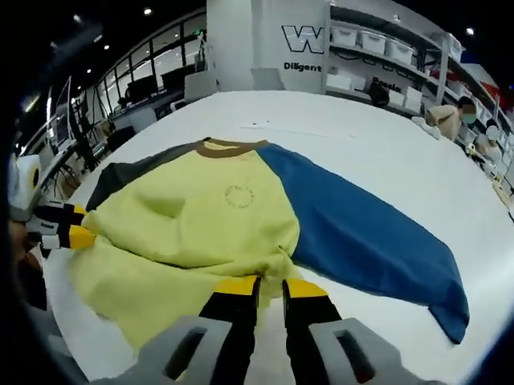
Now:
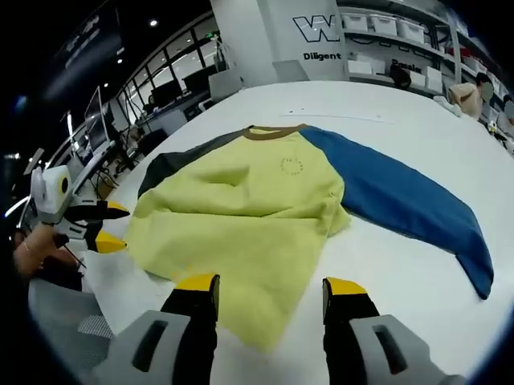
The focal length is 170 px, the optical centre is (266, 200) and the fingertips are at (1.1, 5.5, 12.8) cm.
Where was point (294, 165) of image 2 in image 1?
[243, 195]
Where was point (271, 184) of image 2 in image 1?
[210, 223]
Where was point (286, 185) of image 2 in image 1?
[229, 224]
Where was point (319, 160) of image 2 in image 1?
[274, 191]
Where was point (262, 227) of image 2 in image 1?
[195, 283]
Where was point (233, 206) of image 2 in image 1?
[164, 249]
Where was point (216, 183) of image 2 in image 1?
[154, 211]
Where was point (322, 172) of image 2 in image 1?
[275, 207]
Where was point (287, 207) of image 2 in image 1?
[225, 260]
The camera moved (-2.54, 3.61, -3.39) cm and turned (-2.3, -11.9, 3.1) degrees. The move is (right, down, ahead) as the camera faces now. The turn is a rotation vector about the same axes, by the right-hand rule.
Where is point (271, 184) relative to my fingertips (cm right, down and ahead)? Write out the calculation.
Match in image 1: (210, 223)
Lens distortion: small
Without the rotation = (210, 223) rotated by (2.3, 11.9, -3.1) degrees = (248, 217)
Disparity in y = 217 − 184 = 33 px
Pixels from centre = 217 − 200 = 17 px
Depth = (focal length × move down − pixels from centre × move ahead) ÷ disparity = (170 × 3.61 − 17 × (-3.39)) ÷ 33 = (613.7 − (-57.63)) ÷ 33 = 671.33 ÷ 33 = 20.3 cm
Right of the camera = (x − centre x) × depth ÷ focal length = (271 − 266) × 20.3 ÷ 170 = 0.6 cm
Down from the camera = (y − centre y) × depth ÷ focal length = (184 − 200) × 20.3 ÷ 170 = -1.9 cm
Offset = (right, down, depth) − fingertips = (0.6, -1.9, 20.3) − (1.1, 5.5, 12.8) = (-0.5, -7.4, 7.5) cm
Would closing now pinch that exact spot? no
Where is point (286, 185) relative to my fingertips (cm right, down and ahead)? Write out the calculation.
Match in image 1: (229, 224)
Lens distortion: small
Without the rotation = (229, 224) rotated by (2.3, 11.9, -3.1) degrees = (266, 218)
Disparity in y = 218 − 185 = 33 px
Pixels from centre = 218 − 200 = 18 px
Depth = (focal length × move down − pixels from centre × move ahead) ÷ disparity = (170 × 3.61 − 18 × (-3.39)) ÷ 33 = (613.7 − (-61.02)) ÷ 33 = 674.72 ÷ 33 = 20.4 cm
Right of the camera = (x − centre x) × depth ÷ focal length = (286 − 266) × 20.4 ÷ 170 = 2.4 cm
Down from the camera = (y − centre y) × depth ÷ focal length = (185 − 200) × 20.4 ÷ 170 = -1.8 cm
Offset = (right, down, depth) − fingertips = (2.4, -1.8, 20.4) − (1.1, 5.5, 12.8) = (1.3, -7.3, 7.6) cm
Would closing now pinch that exact spot? no
